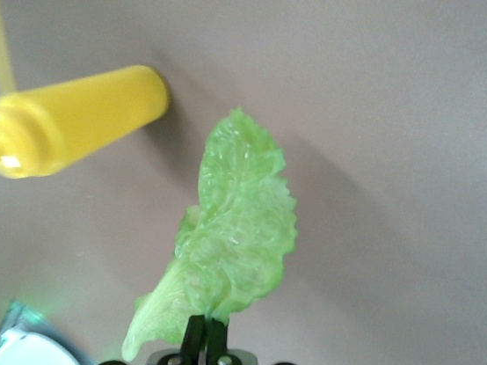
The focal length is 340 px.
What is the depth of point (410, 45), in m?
0.21
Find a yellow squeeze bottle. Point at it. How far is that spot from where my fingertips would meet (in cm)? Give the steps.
Where the fingertips would meet: pixel (210, 336), depth ≈ 16.4 cm
Yellow squeeze bottle: pixel (33, 132), depth ≈ 17.5 cm
Ahead = object depth - fingertip depth = 17.5 - 16.4 = 1.1 cm
Right of the fingertips ≈ -9.2 cm
Down from the fingertips ≈ -10.1 cm
Straight-line distance = √(ahead² + right² + down²) = √(1.1² + (-9.2)² + (-10.1)²) = 13.7 cm
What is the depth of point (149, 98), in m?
0.27
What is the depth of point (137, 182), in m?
0.34
